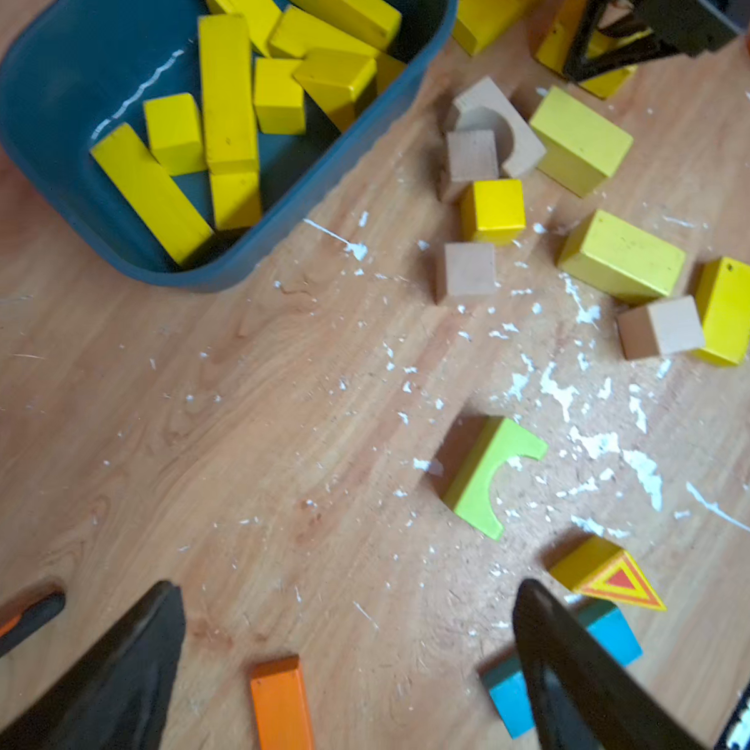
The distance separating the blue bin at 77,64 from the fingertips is 30.6 centimetres.
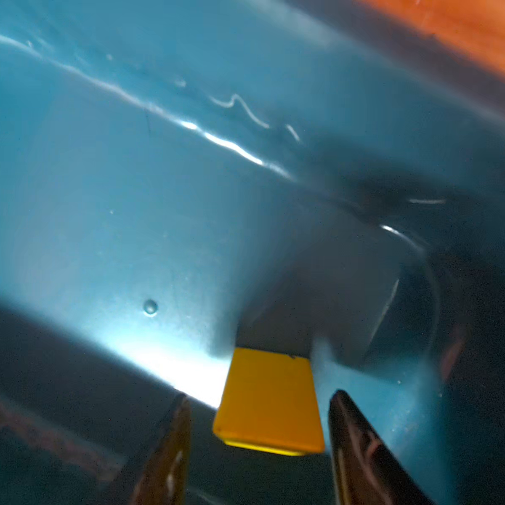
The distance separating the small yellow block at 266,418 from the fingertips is 0.7 centimetres.
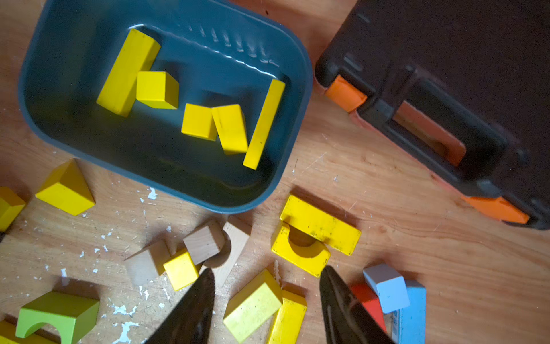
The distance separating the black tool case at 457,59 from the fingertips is 23.7 centimetres.
